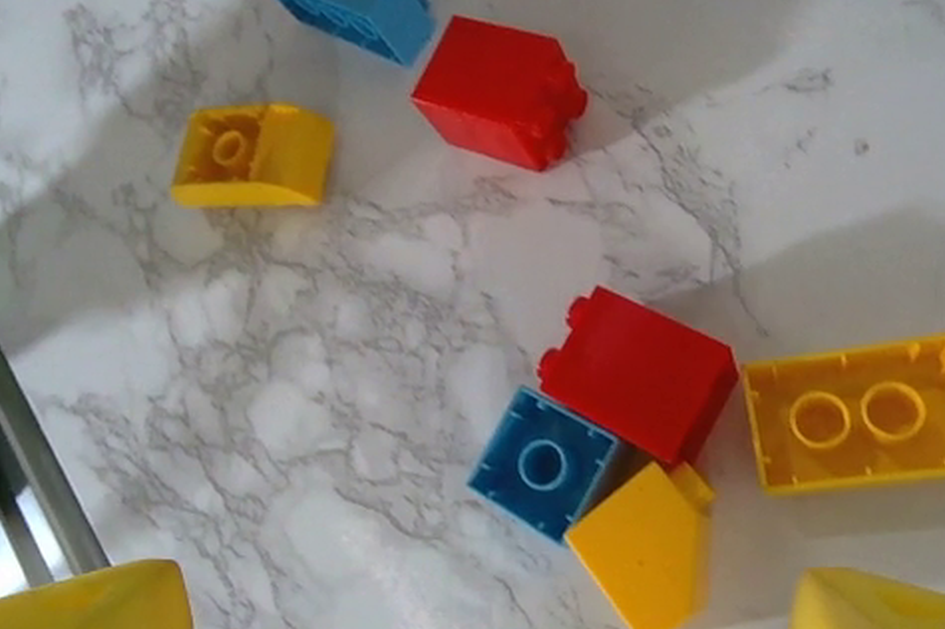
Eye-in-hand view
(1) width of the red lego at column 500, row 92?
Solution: 50 millimeters.
